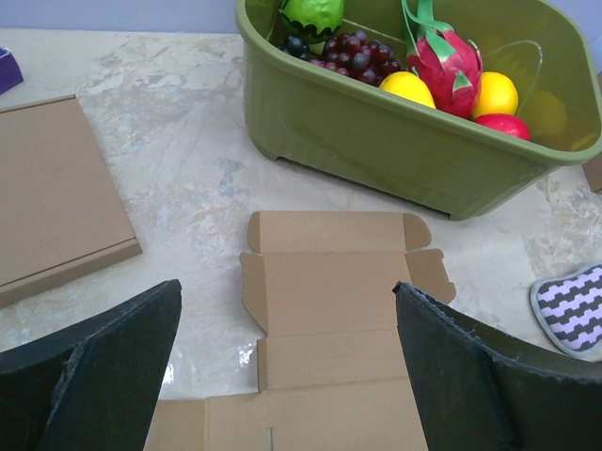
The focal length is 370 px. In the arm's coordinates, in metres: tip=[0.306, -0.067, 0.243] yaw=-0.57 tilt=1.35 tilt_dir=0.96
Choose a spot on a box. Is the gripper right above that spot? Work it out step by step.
Box: at (323, 272)
Spot straight below the gripper: (252, 371)
Gap right in the image ≈ 0.071 m
Gap up in the image ≈ 0.106 m
Image right, in the arm's axes = (cos(yaw), sin(yaw)) = (cos(-0.57), sin(-0.57)) = (0.842, -0.540)
Image up, in the arm's axes = (-sin(yaw), cos(yaw)) = (0.540, 0.842)
Move = gap right × image right + gap up × image up = 0.071 × (0.842, -0.540) + 0.106 × (0.540, 0.842) = (0.117, 0.051) m
New position = tip + move = (0.306, -0.067) + (0.117, 0.051) = (0.423, -0.016) m
Length of the move = √(0.117² + 0.051²) = 0.128 m
Lined up (within 0.02 m)? 0.128 ≥ 0.02, so no
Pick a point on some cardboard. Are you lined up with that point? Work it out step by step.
Cardboard: at (66, 227)
Spot straight below the gripper: (252, 371)
Gap right in the image ≈ -0.183 m
Gap up in the image ≈ 0.115 m
Image right, in the arm's axes = (cos(yaw), sin(yaw)) = (cos(-0.57), sin(-0.57)) = (0.842, -0.540)
Image up, in the arm's axes = (-sin(yaw), cos(yaw)) = (0.540, 0.842)
Move = gap right × image right + gap up × image up = -0.183 × (0.842, -0.540) + 0.115 × (0.540, 0.842) = (-0.092, 0.196) m
New position = tip + move = (0.306, -0.067) + (-0.092, 0.196) = (0.214, 0.129) m
Length of the move = √((-0.092)² + 0.196²) = 0.217 m
Lined up (within 0.02 m)? 0.217 ≥ 0.02, so no
